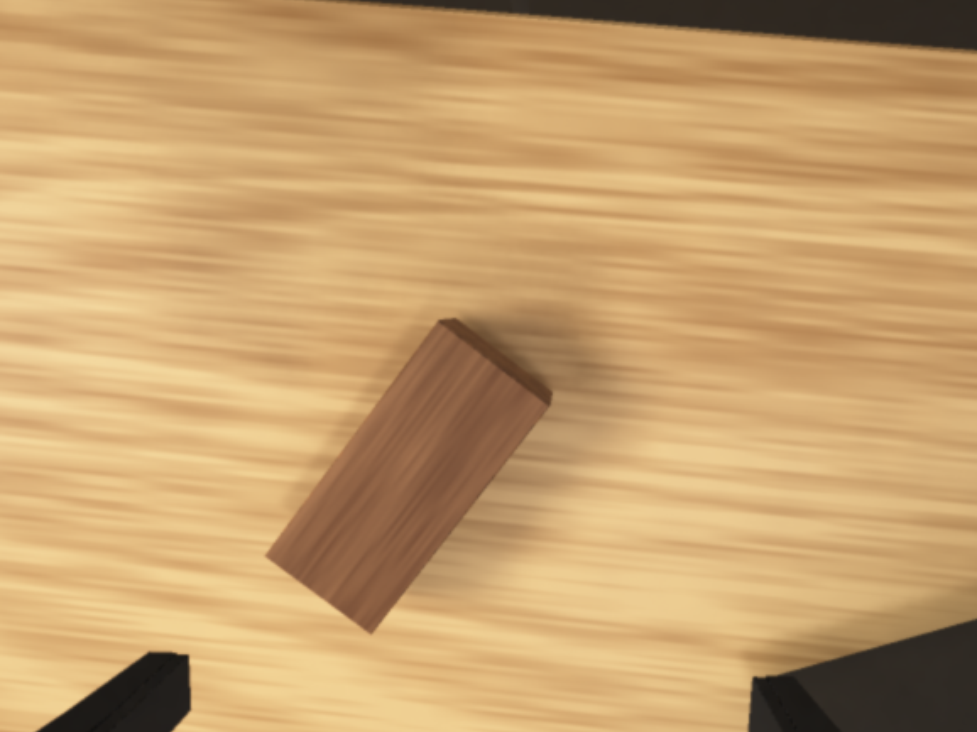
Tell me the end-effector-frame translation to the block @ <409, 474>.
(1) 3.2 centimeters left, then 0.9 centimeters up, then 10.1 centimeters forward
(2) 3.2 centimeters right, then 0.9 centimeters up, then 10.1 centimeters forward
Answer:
1
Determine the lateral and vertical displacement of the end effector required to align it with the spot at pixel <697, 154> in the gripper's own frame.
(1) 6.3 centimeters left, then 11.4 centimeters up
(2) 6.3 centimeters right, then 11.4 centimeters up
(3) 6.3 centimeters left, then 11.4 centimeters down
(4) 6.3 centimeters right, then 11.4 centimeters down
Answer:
2
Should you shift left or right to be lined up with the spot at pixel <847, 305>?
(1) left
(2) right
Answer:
2
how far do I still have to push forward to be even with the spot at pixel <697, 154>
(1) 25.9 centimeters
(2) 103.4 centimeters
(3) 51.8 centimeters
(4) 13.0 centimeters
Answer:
4
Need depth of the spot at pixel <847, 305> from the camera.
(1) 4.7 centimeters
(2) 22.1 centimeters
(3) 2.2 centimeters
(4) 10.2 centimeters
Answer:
2
